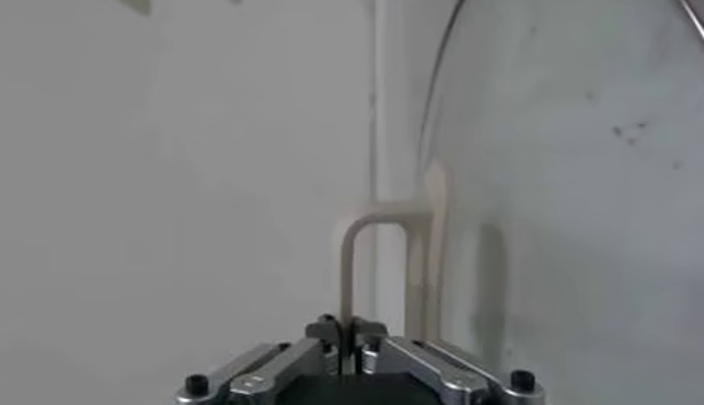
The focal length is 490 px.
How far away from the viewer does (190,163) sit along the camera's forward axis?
0.581 m

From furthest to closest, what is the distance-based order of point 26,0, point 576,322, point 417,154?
point 26,0 → point 417,154 → point 576,322

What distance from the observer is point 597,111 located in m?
0.155

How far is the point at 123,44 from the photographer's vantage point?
1.827 feet

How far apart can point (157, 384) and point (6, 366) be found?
0.644 ft

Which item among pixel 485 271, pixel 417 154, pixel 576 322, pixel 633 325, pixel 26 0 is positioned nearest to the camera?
pixel 633 325

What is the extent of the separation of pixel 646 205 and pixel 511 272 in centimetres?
8.7

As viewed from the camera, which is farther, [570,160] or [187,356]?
[187,356]

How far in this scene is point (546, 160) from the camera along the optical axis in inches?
7.30

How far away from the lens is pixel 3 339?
1.935 ft

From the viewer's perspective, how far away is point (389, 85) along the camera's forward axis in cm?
49.8

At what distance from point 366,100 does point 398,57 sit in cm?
14.0

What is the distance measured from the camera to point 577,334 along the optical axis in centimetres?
16.7

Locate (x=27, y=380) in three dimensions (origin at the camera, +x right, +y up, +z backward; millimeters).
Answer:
(-420, -230, -598)

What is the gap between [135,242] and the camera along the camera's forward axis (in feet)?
1.926

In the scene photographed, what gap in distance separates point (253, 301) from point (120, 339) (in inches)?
7.02

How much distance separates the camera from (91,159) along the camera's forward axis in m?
0.571

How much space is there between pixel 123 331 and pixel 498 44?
56.6cm

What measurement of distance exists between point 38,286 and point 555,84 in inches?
24.96

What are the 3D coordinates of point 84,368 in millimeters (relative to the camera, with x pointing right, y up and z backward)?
(-344, -213, -602)

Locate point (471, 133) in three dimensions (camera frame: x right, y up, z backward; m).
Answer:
(0.061, 0.035, -0.257)

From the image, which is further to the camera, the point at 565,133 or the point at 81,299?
the point at 81,299

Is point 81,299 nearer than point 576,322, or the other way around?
point 576,322
